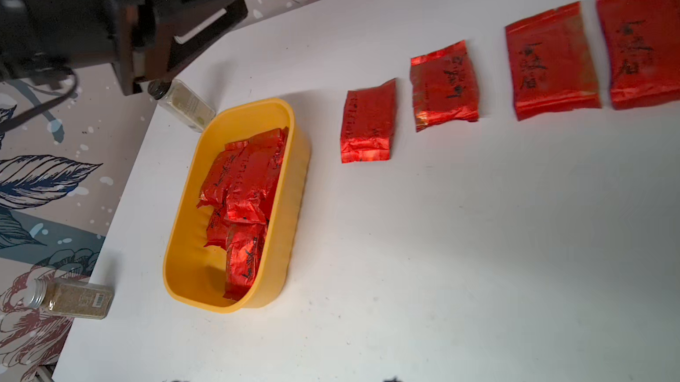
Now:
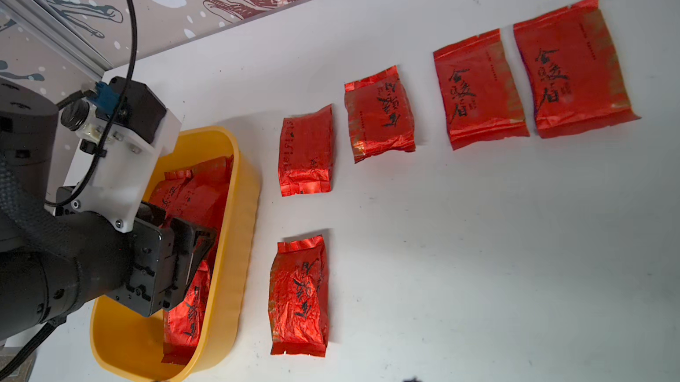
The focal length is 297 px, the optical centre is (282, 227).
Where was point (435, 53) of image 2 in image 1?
[507, 28]
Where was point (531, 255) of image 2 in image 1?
[591, 222]
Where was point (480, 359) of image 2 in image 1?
[527, 316]
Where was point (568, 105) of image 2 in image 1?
[648, 77]
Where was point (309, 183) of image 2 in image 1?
[369, 151]
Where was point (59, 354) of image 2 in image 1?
[133, 294]
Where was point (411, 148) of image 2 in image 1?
[474, 119]
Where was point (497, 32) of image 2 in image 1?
[576, 5]
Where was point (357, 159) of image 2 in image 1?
[419, 128]
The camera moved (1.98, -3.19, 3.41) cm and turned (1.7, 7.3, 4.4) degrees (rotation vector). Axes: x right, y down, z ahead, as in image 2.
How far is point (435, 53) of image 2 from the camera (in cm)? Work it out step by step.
In image 1: (507, 28)
Lens distortion: small, but non-square pixels can throw off triangulation
Depth ~ 29.0 cm
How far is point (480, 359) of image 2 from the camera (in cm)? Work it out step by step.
In image 1: (527, 316)
Lens distortion: small, but non-square pixels can throw off triangulation
Depth ~ 21.4 cm
